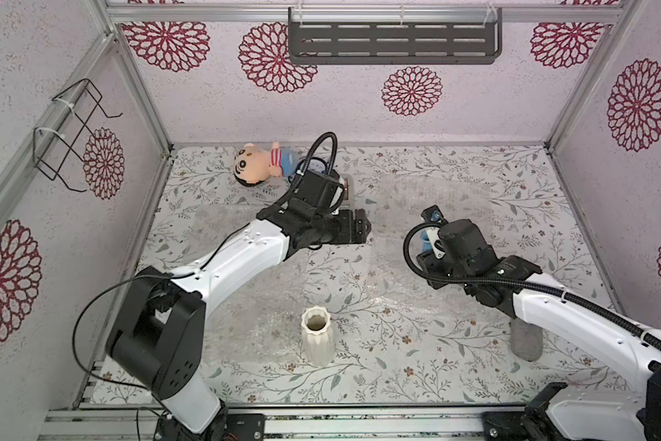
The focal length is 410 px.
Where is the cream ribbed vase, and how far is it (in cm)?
(318, 345), 72.8 cm
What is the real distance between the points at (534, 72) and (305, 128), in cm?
65.7
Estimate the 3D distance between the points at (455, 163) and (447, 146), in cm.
6.8
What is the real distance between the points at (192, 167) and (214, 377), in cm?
59.5
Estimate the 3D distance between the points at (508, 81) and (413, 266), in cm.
69.5
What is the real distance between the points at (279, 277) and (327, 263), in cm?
11.9
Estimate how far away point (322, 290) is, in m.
0.951
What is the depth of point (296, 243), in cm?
63.6
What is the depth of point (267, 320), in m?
0.892
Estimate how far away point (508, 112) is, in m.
1.200
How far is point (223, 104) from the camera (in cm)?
116.7
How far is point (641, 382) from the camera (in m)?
0.450
